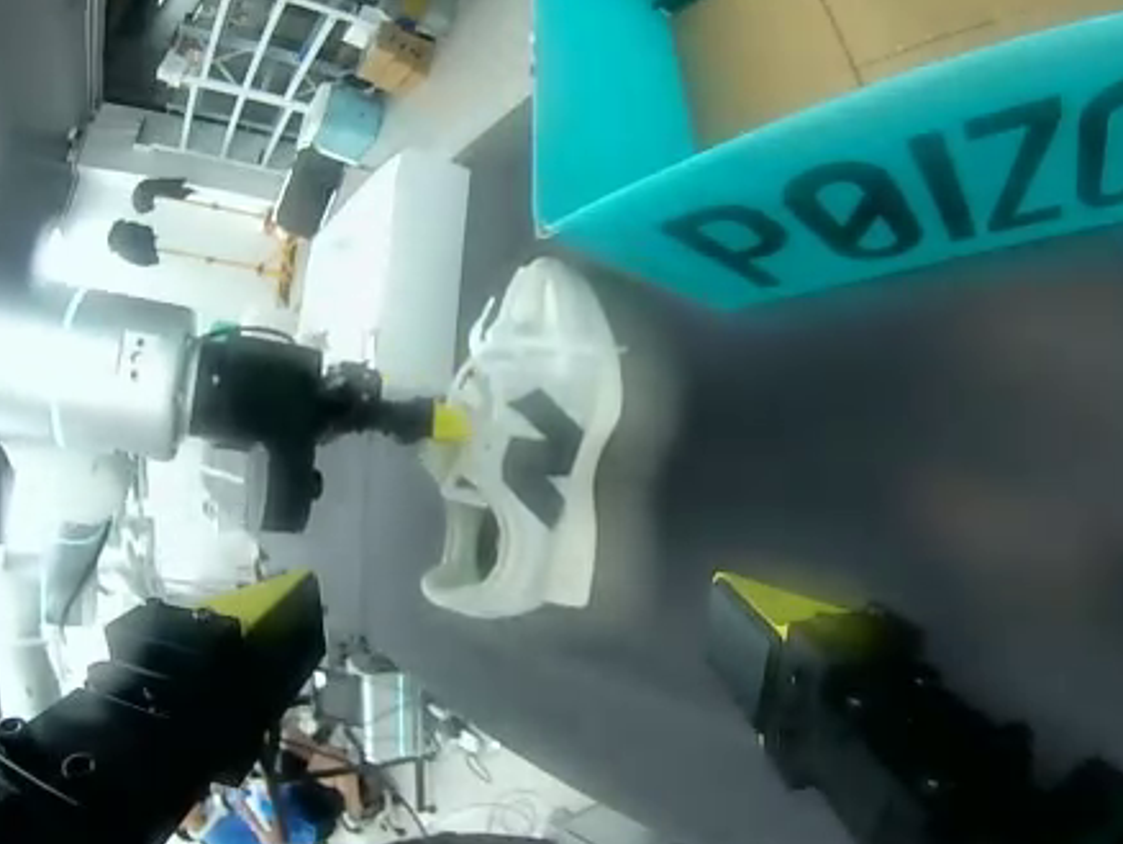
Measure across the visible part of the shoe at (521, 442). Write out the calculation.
Physical size ≈ 27.5 cm
Endpoints: (491, 617), (553, 261)
Size in the image = √((553 - 491)² + (617 - 261)²) = 361 px
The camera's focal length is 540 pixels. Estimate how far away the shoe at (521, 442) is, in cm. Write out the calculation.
Distance from the camera = focal length · physical size / size in the image = 540 · 27.5 / 361 = 41.1 cm
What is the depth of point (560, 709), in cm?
41.0
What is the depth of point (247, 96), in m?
3.35
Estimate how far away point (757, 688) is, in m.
0.08
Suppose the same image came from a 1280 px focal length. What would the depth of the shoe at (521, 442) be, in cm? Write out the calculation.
Distance from the camera = focal length · physical size / size in the image = 1280 · 27.5 / 361 = 97.5 cm
